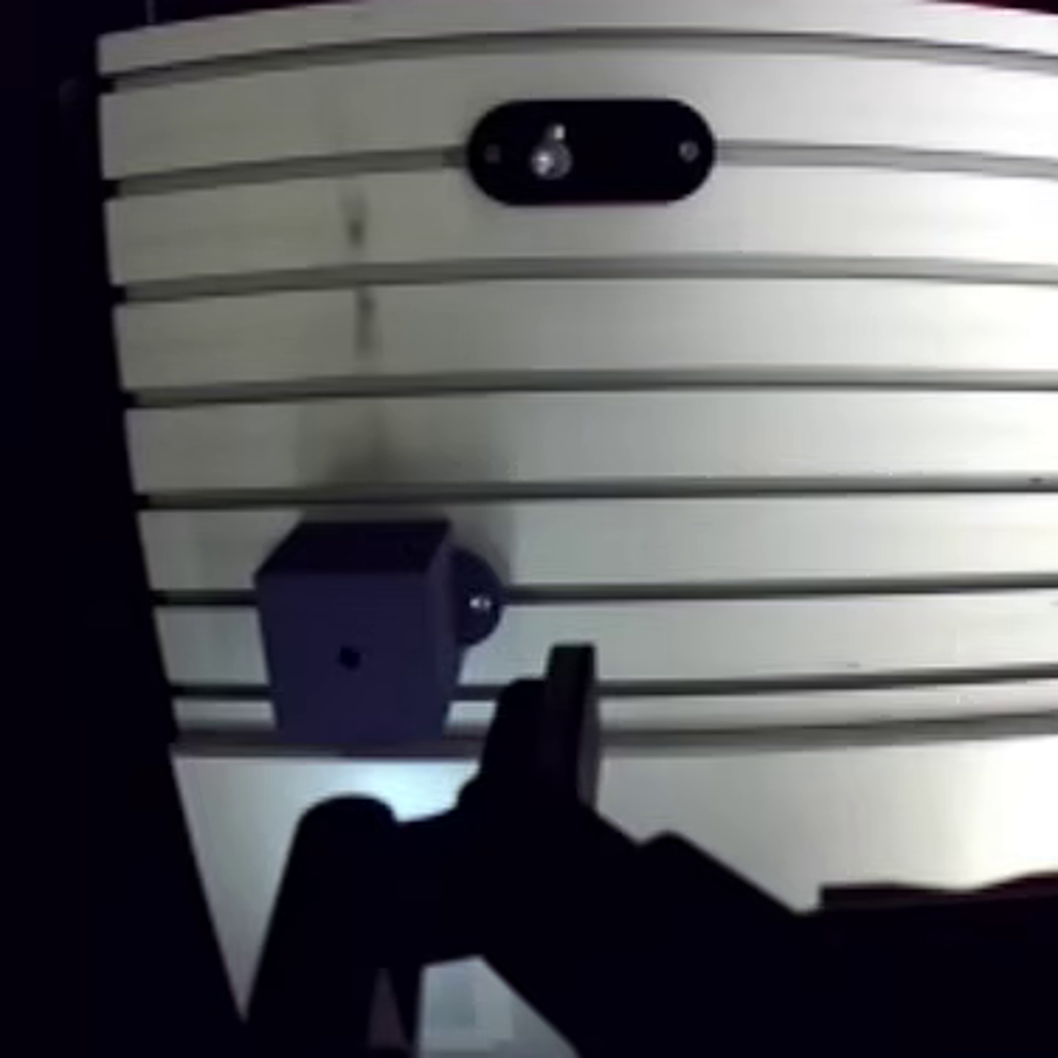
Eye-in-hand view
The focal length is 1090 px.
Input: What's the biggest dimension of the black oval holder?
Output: 105 mm
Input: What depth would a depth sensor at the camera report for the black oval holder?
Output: 431 mm
